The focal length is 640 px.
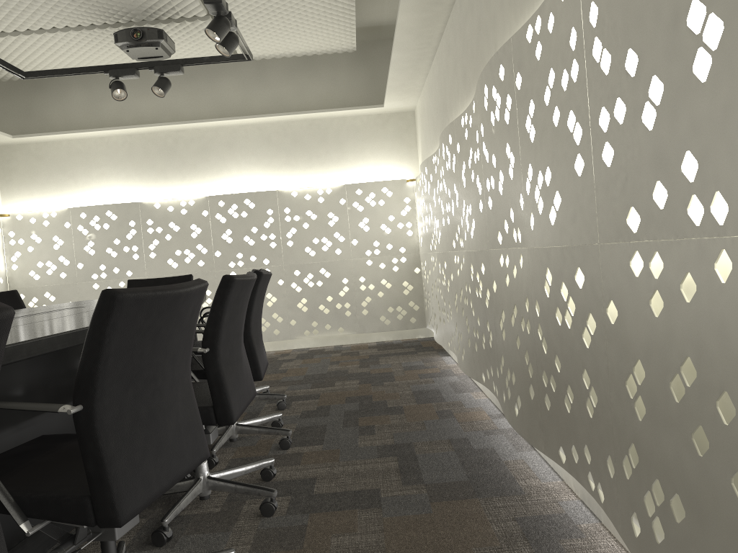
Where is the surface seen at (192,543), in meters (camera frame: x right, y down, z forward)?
(-0.50, 0.76, 1.83)

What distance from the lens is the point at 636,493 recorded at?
1.29 m

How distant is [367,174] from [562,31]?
418 centimetres

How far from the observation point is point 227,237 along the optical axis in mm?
5536

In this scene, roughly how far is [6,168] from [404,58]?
377cm

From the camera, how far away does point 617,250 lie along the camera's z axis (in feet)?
4.33

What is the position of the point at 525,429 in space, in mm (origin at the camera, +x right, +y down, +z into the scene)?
(529, 517, 2158)

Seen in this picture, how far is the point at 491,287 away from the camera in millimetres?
2593

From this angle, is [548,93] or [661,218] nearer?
[661,218]

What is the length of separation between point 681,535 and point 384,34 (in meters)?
5.13

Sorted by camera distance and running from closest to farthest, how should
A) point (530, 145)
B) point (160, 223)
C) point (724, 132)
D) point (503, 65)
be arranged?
point (724, 132), point (530, 145), point (503, 65), point (160, 223)

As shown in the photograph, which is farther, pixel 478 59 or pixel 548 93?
pixel 478 59

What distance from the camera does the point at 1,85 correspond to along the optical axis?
561cm

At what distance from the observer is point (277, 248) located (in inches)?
218

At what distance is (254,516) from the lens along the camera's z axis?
1983mm

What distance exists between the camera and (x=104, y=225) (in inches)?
223

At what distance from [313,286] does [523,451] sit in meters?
3.39

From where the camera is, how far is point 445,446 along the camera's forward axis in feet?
8.28

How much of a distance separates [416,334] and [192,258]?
2073 millimetres

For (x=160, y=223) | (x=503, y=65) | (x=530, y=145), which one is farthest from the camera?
(x=160, y=223)

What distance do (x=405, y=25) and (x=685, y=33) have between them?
9.03 ft

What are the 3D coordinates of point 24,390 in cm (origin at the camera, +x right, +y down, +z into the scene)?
(-98, 32, 182)

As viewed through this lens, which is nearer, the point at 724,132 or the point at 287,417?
the point at 724,132
